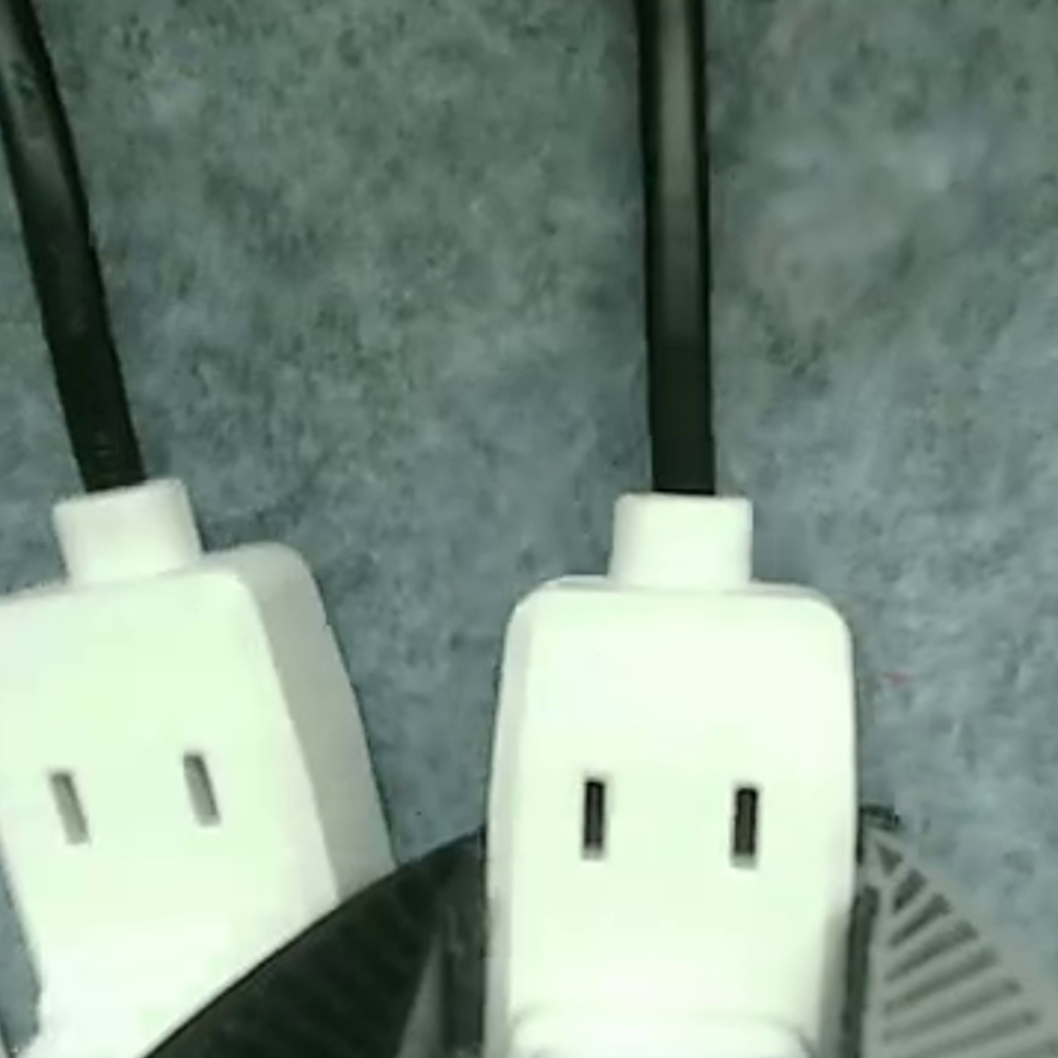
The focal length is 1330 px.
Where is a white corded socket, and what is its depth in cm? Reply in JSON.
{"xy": [671, 763], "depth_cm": 10.6}
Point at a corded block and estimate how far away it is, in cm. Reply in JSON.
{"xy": [179, 789], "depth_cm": 11.0}
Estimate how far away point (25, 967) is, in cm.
14.0
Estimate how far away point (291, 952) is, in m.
0.108
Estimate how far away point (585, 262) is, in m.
0.116
